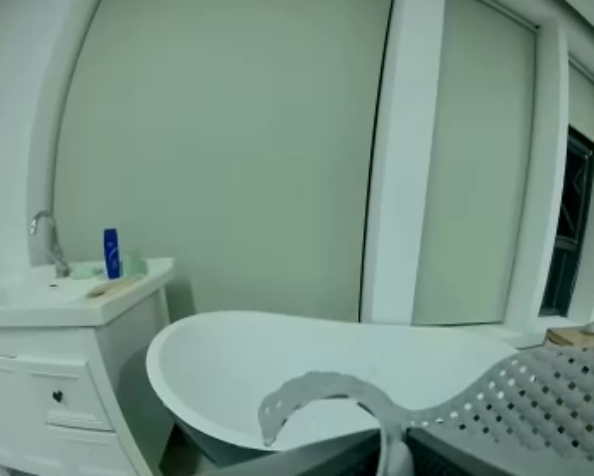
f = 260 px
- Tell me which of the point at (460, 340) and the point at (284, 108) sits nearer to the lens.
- The point at (460, 340)
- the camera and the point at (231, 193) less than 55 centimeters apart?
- No
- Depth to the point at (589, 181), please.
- About 109.8 centimeters
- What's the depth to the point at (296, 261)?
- About 114.0 centimeters
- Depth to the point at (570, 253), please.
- About 117.2 centimeters
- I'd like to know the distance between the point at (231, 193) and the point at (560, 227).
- About 202.6 centimeters
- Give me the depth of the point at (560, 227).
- About 118.7 centimeters
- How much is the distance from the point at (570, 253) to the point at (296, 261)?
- About 192.3 centimeters
